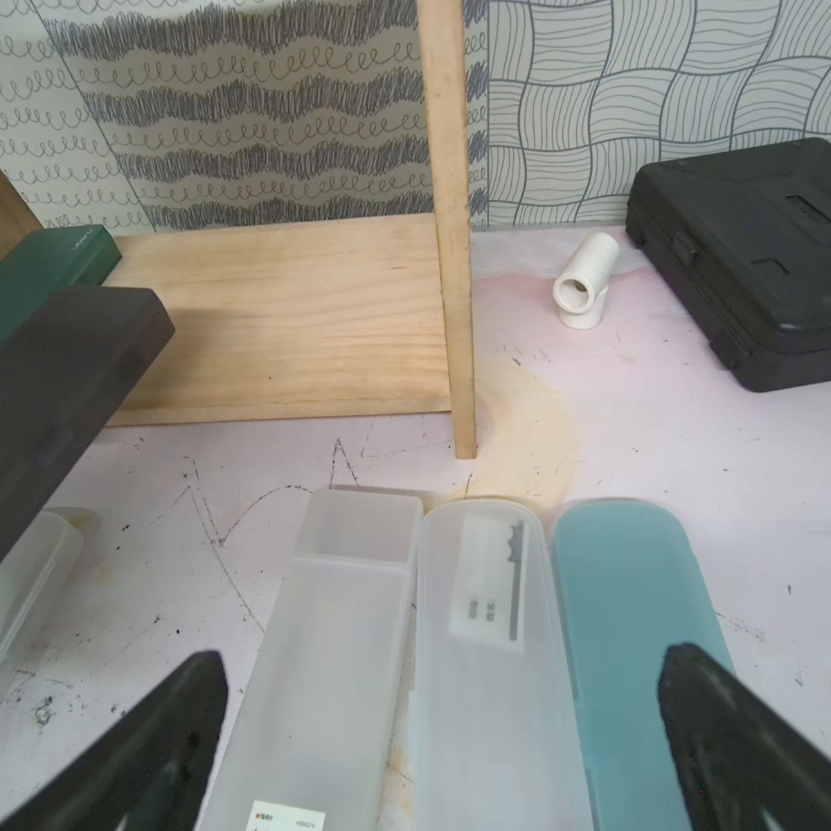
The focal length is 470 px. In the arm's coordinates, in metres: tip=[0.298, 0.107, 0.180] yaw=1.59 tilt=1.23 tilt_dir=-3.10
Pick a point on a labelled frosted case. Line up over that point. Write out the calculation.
Labelled frosted case: at (497, 760)
Spot straight below the gripper: (467, 785)
Error right in the picture ≈ 0.013 m
Error up in the picture ≈ 0.009 m
Picture right, in the arm's axes = (cos(yaw), sin(yaw)) = (cos(1.59), sin(1.59)) = (-0.019, 1.000)
Picture up, in the arm's axes = (-sin(yaw), cos(yaw)) = (-1.000, -0.019)
Move = error right · picture right + error up · picture up = 0.013 · (-0.019, 1.000) + 0.009 · (-1.000, -0.019) = (-0.009, 0.013) m
New position = tip + move = (0.298, 0.107) + (-0.009, 0.013) = (0.289, 0.120) m
Length of the move = √((-0.009)² + 0.013²) = 0.016 m
Lined up before the move (within 0.02 m)? 0.016 < 0.02, so yes
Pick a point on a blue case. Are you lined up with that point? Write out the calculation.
Blue case: at (631, 590)
Spot straight below the gripper: (467, 785)
Error right in the picture ≈ 0.092 m
Error up in the picture ≈ 0.078 m
Picture right, in the arm's axes = (cos(yaw), sin(yaw)) = (cos(1.59), sin(1.59)) = (-0.019, 1.000)
Picture up, in the arm's axes = (-sin(yaw), cos(yaw)) = (-1.000, -0.019)
Move = error right · picture right + error up · picture up = 0.092 · (-0.019, 1.000) + 0.078 · (-1.000, -0.019) = (-0.080, 0.091) m
New position = tip + move = (0.298, 0.107) + (-0.080, 0.091) = (0.218, 0.198) m
Length of the move = √((-0.080)² + 0.091²) = 0.121 m
Lined up (within 0.02 m)? 0.121 ≥ 0.02, so no
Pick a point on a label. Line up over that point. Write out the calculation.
Label: at (488, 581)
Spot straight below the gripper: (467, 785)
Error right in the picture ≈ 0.015 m
Error up in the picture ≈ 0.084 m
Picture right, in the arm's axes = (cos(yaw), sin(yaw)) = (cos(1.59), sin(1.59)) = (-0.019, 1.000)
Picture up, in the arm's axes = (-sin(yaw), cos(yaw)) = (-1.000, -0.019)
Move = error right · picture right + error up · picture up = 0.015 · (-0.019, 1.000) + 0.084 · (-1.000, -0.019) = (-0.084, 0.013) m
New position = tip + move = (0.298, 0.107) + (-0.084, 0.013) = (0.214, 0.120) m
Length of the move = √((-0.084)² + 0.013²) = 0.085 m
Lined up before the move (within 0.02 m)? 0.085 ≥ 0.02, so no
